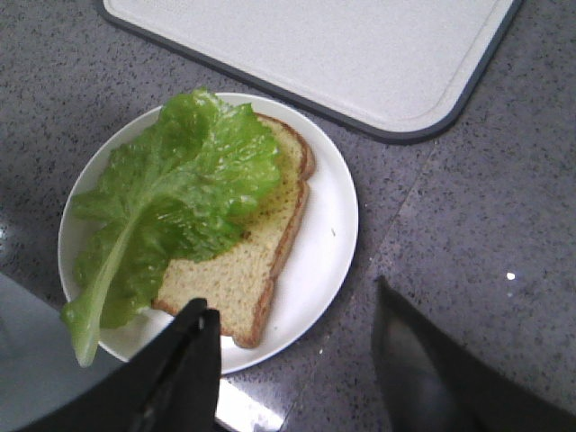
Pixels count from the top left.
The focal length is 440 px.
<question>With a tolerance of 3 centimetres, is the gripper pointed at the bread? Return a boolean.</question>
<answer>False</answer>
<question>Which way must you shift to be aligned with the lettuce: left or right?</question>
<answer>Left</answer>
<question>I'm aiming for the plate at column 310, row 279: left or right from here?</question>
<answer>Right</answer>
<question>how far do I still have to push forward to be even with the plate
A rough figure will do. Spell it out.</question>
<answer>Thirteen centimetres</answer>
